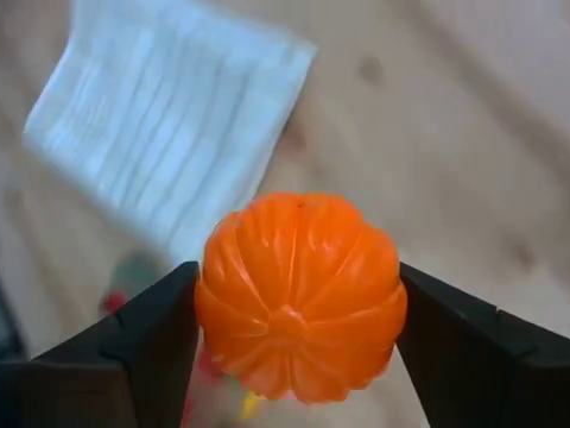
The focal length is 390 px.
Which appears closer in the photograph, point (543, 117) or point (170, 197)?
point (543, 117)

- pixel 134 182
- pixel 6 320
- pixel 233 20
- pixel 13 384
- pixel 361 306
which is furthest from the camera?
pixel 6 320

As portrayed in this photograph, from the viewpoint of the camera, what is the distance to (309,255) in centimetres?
8.2

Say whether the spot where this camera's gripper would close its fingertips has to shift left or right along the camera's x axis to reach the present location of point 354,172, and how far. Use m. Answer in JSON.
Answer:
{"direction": "right", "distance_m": 0.041}

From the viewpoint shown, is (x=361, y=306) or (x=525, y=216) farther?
(x=525, y=216)

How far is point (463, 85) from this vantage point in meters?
0.233

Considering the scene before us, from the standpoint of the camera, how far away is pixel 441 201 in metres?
0.241

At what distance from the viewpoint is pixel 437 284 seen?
0.299 ft

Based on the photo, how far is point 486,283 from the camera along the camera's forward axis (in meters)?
0.233

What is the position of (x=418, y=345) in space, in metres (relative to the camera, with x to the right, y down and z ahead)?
(0.030, 0.030, 0.088)

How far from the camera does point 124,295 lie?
349 mm

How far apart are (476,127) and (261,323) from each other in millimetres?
205

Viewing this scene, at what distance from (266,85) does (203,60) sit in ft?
0.187

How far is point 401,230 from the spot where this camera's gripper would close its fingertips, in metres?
0.158

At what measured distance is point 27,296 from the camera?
0.409m

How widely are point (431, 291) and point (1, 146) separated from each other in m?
0.497

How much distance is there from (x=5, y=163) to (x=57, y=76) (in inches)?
5.84

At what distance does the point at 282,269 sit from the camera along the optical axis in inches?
3.21

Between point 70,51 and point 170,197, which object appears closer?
point 170,197

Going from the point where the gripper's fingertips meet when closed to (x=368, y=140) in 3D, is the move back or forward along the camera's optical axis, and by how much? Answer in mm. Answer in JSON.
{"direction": "forward", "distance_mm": 147}

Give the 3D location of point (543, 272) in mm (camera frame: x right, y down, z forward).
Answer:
(144, 33, 221)

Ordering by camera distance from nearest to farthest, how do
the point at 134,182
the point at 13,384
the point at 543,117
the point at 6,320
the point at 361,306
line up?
the point at 13,384, the point at 361,306, the point at 543,117, the point at 134,182, the point at 6,320

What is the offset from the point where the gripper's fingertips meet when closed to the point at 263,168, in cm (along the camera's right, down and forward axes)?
(-2.1, -5.0, 16.3)

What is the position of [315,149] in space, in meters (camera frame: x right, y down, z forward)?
(0.021, -0.045, 0.272)

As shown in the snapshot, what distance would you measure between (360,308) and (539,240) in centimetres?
18.8

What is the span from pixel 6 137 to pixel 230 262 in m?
0.459

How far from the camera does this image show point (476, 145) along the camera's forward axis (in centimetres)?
23.2
